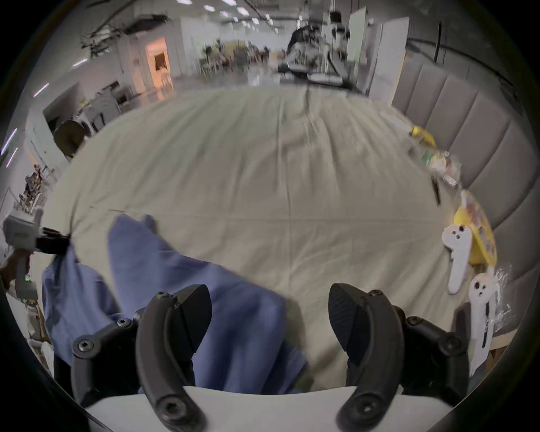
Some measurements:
the spot at (151, 284)/the spot at (190, 175) closer to camera: the spot at (151, 284)
the spot at (151, 284) distance from the spot at (370, 240): 28 cm
far object the spot at (198, 165) vs the spot at (205, 193): the spot at (198, 165)
camera range to the spot at (283, 157): 26 cm
